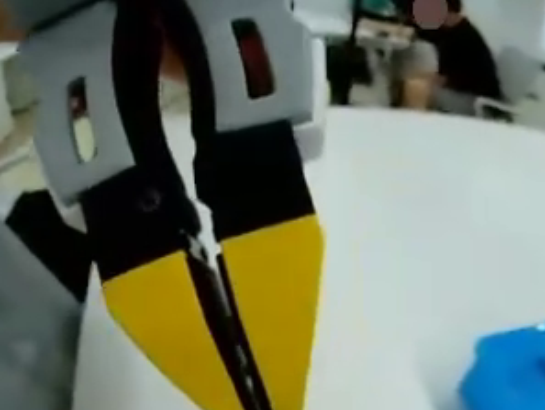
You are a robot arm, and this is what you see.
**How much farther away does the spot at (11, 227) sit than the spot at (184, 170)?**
It's 19.1 cm farther away.

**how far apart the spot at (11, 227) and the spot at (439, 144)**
Approximately 88.0 cm.

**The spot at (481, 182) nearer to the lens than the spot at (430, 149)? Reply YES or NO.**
YES

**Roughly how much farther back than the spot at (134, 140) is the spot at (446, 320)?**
The spot at (446, 320) is farther by 22.5 cm.

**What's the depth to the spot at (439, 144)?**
Approximately 65.6 cm.

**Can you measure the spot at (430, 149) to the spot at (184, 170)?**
Somewhere around 40.4 cm.

